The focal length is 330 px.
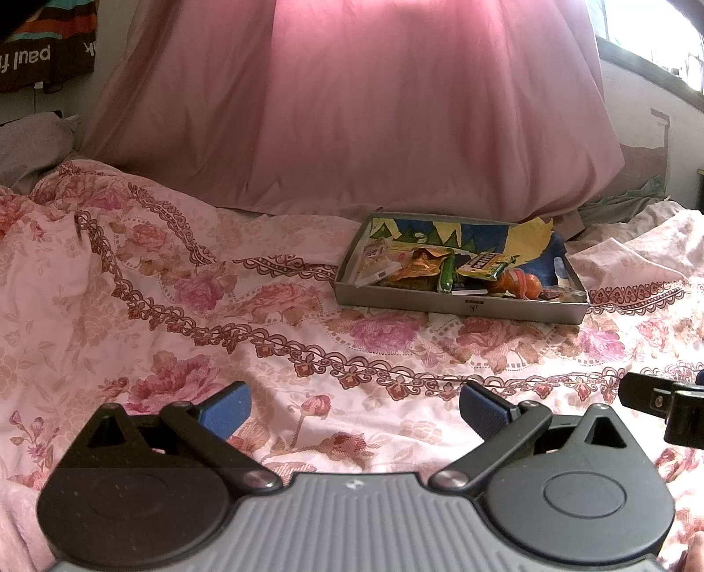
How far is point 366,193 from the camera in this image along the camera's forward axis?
753 millimetres

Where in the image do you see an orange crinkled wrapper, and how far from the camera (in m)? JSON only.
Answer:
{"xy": [423, 262], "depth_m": 0.436}

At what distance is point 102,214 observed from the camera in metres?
0.385

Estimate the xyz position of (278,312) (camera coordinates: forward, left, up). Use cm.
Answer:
(42.1, 10.3, -0.9)

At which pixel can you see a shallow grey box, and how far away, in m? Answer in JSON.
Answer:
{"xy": [462, 306], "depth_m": 0.404}

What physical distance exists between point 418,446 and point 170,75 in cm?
94.1

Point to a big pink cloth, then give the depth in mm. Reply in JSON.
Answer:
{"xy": [352, 110], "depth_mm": 672}

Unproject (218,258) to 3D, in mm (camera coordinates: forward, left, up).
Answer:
(545, 248, 86)

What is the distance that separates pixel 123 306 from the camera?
39.3 centimetres

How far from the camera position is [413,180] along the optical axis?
717 mm

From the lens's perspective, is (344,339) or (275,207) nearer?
(344,339)

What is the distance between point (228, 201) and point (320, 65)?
0.431 meters

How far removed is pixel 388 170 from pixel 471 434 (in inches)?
25.32

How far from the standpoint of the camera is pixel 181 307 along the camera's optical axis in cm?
42.3

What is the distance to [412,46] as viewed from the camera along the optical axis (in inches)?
22.84

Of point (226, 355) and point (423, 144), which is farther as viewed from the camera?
point (423, 144)

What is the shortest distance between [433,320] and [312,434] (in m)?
0.228

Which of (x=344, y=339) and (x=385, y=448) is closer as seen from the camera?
(x=385, y=448)

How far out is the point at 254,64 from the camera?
2.095ft

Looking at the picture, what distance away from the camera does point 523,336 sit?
14.65 inches

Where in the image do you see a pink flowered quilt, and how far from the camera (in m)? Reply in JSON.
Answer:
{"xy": [273, 317], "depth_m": 0.407}
